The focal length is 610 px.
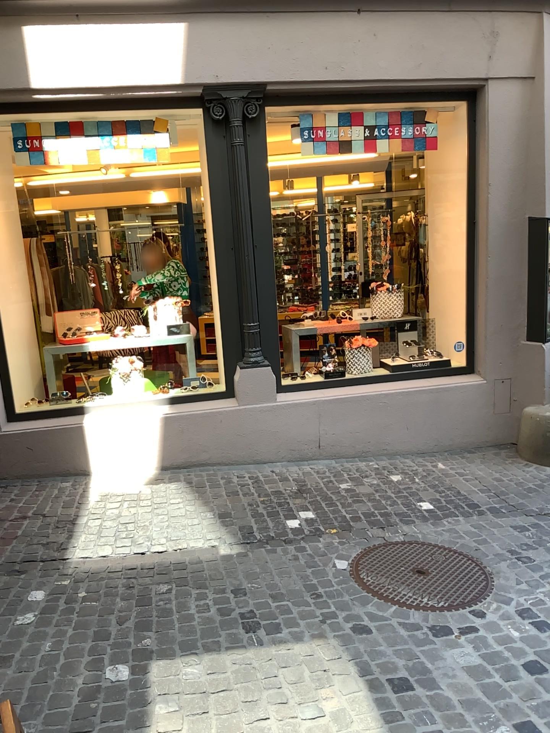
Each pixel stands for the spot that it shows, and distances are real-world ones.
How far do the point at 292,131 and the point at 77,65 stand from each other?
1583mm

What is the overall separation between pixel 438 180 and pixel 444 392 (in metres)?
1.70

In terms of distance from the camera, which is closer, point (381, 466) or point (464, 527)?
point (464, 527)

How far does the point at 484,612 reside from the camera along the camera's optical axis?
2814 millimetres

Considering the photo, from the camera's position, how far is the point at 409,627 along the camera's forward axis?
2.70 metres

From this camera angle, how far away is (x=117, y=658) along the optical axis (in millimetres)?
2488

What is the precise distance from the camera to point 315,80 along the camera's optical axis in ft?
14.1

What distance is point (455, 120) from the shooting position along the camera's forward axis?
4.68m

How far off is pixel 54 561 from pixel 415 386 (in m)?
2.96

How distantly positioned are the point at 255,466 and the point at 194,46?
9.97 ft

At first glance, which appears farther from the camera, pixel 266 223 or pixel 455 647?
pixel 266 223

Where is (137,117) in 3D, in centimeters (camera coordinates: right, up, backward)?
(-98, 175, -433)

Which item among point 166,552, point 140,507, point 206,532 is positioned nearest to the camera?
point 166,552

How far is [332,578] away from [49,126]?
3.52 metres

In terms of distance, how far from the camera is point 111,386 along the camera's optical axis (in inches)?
190

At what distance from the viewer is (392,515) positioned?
12.8ft

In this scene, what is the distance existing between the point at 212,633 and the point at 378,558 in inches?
42.2

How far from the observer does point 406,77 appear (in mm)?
4402

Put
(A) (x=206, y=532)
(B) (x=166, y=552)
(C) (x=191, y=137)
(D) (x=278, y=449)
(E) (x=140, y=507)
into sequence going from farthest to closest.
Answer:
1. (D) (x=278, y=449)
2. (C) (x=191, y=137)
3. (E) (x=140, y=507)
4. (A) (x=206, y=532)
5. (B) (x=166, y=552)

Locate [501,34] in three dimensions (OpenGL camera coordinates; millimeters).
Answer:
(1673, 2453, -4551)

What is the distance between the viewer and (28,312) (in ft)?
16.0

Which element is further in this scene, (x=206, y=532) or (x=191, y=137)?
(x=191, y=137)

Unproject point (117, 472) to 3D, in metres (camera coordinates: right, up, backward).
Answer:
(-1.18, -0.80, -4.54)
